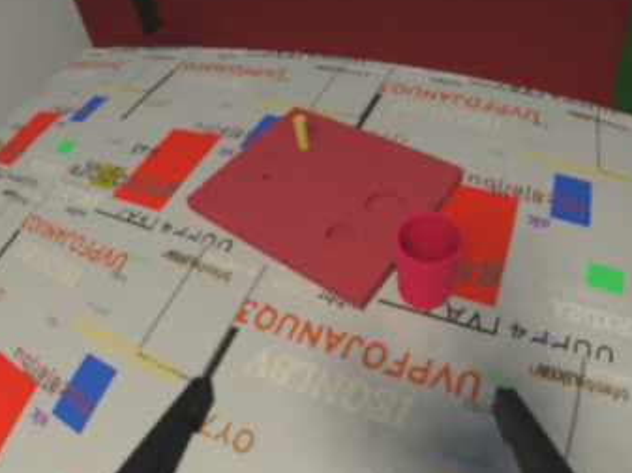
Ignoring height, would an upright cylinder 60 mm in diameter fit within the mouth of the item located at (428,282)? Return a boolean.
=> False
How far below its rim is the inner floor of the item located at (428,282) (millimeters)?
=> 52 mm
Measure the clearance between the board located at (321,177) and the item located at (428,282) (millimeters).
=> 6 mm
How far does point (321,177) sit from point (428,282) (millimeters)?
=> 155 mm
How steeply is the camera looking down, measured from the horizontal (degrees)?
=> 49 degrees
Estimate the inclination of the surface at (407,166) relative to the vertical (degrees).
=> 90 degrees
